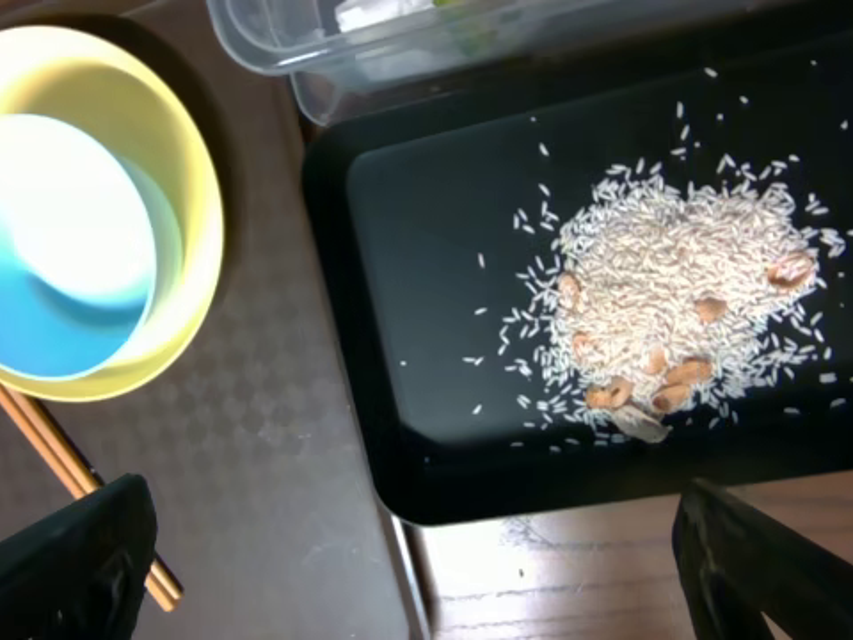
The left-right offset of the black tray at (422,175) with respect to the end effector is 0.2 inches right.
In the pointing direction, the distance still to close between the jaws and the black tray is 8.2 inches.
